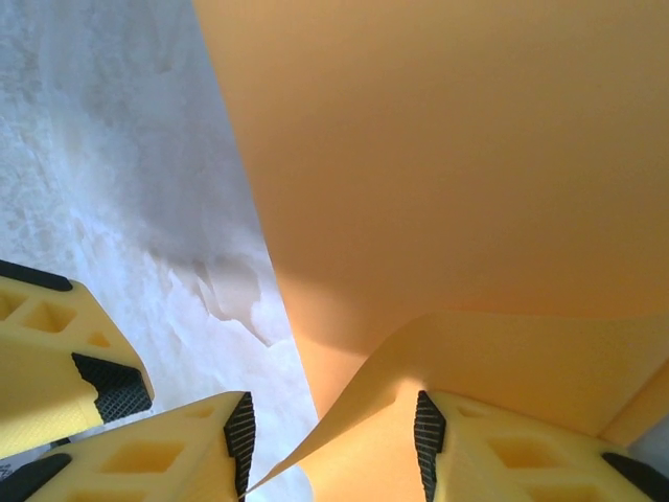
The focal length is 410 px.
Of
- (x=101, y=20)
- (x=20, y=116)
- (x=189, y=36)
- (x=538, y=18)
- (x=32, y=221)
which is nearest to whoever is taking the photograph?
(x=538, y=18)

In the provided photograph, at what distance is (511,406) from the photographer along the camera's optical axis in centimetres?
7.7

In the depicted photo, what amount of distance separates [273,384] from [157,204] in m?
0.084

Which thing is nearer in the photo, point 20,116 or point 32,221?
point 20,116

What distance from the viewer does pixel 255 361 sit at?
0.139 metres

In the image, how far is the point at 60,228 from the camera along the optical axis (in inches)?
10.39

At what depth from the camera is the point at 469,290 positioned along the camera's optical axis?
0.080 meters

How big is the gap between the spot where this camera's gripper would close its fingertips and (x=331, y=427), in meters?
0.020

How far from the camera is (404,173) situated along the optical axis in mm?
84

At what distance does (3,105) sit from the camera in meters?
0.290

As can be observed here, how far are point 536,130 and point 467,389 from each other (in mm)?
51

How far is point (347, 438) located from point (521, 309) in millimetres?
64

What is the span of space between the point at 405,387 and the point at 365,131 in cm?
5.8

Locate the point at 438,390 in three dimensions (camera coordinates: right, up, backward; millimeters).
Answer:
(22, -29, -88)

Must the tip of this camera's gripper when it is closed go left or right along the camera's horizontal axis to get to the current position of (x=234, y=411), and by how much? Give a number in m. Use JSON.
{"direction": "left", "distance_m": 0.021}

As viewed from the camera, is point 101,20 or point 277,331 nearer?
point 277,331

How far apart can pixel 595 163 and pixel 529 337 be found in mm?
31

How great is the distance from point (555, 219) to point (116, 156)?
0.176 metres

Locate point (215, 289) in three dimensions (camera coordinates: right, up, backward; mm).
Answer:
(-42, -12, -146)

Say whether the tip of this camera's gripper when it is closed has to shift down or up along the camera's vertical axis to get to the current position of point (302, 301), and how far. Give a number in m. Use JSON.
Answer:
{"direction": "up", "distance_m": 0.022}

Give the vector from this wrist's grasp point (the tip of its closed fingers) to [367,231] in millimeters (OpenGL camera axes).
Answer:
(7, 41, 0)

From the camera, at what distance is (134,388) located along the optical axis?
0.339 feet

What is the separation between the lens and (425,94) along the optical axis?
7.7 centimetres

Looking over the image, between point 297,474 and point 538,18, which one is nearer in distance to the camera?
point 538,18

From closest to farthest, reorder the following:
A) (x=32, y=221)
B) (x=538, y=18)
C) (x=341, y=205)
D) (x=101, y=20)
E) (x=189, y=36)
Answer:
1. (x=538, y=18)
2. (x=341, y=205)
3. (x=189, y=36)
4. (x=101, y=20)
5. (x=32, y=221)

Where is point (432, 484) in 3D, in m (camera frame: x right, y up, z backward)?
(0.021, -0.049, -0.087)

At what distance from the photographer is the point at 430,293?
8.6 cm
